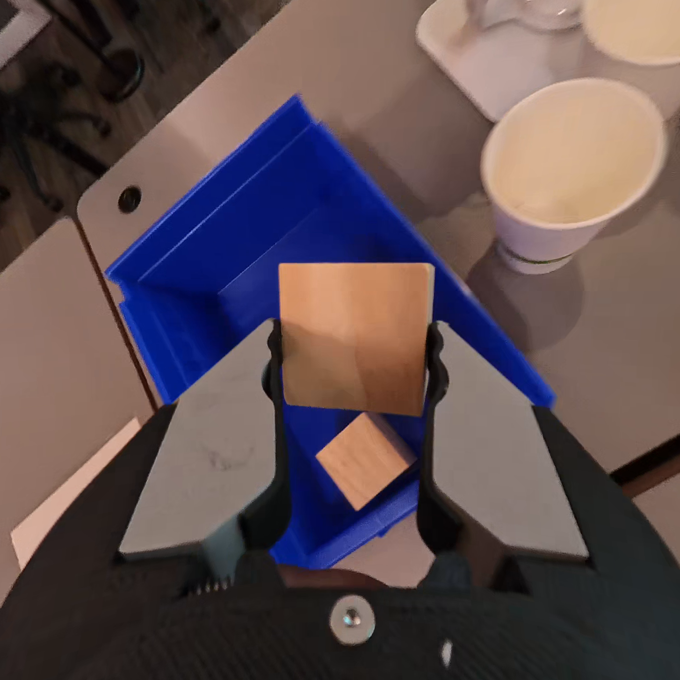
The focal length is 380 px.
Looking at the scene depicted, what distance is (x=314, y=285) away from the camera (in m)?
0.13

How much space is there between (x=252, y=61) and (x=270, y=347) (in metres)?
0.48

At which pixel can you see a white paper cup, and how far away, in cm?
(570, 173), 26.7 cm

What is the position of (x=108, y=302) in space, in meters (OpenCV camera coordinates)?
(-0.275, -0.042, 0.463)

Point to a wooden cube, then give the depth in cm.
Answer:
(352,338), 12.8 cm

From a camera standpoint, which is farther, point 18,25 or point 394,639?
point 18,25

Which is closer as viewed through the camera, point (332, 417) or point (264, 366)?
point (264, 366)

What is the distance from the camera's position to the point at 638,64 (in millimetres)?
207

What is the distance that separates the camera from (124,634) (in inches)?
1.90

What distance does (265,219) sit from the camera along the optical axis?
365 millimetres

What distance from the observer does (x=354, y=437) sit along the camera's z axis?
10.93 inches

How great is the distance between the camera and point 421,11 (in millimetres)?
393

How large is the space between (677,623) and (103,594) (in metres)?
0.08

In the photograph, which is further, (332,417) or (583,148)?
(332,417)

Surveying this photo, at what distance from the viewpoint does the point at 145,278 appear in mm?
346

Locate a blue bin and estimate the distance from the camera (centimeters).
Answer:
(247, 258), 39.3 centimeters

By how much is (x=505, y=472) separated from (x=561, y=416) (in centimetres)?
25.1

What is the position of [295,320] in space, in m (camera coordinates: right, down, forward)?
(-0.015, -0.006, 0.132)

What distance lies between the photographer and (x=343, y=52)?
41.6cm

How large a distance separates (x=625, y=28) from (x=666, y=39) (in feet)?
0.09
